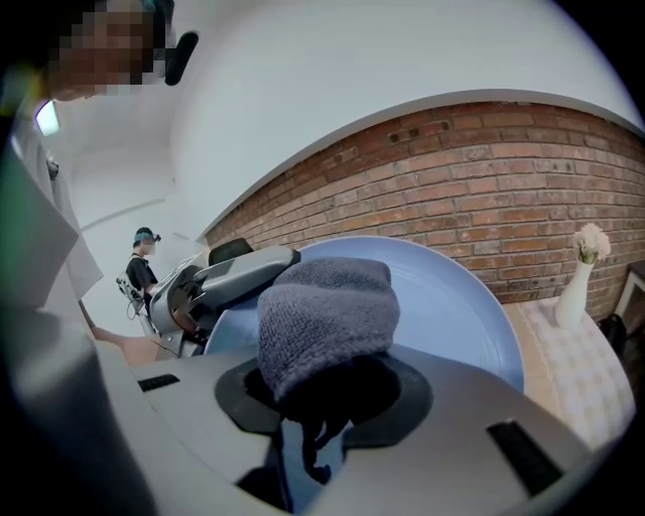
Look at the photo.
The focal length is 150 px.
> checking depth order, the surface at (x=461, y=215) or the surface at (x=240, y=213) nearer the camera?
The surface at (x=461, y=215)
> I'm trying to figure out if the surface at (x=419, y=184) or the surface at (x=373, y=214) is closer to the camera. Which?
The surface at (x=419, y=184)
> What distance separates the surface at (x=457, y=261) from the surface at (x=373, y=214)?
About 0.415 metres
> Report the depth value at the surface at (x=278, y=225).
About 0.998 metres
> If you stretched a string from the surface at (x=278, y=225) straight to the surface at (x=240, y=213), how long would it be?
About 0.508 metres
